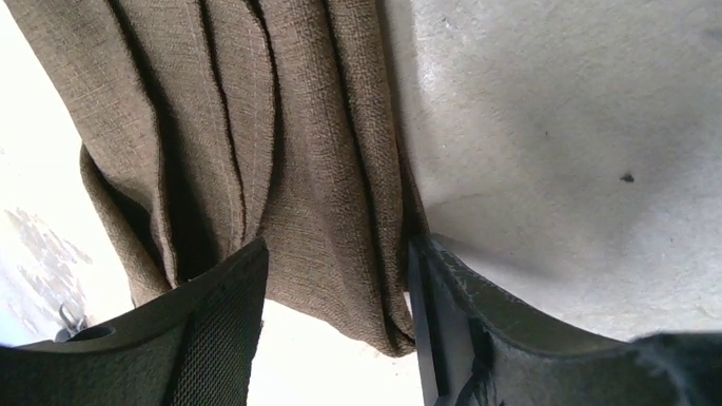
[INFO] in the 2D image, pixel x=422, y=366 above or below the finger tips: below
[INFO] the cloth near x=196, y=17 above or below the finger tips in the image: above
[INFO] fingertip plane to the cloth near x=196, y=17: 0.052 metres
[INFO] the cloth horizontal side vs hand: left
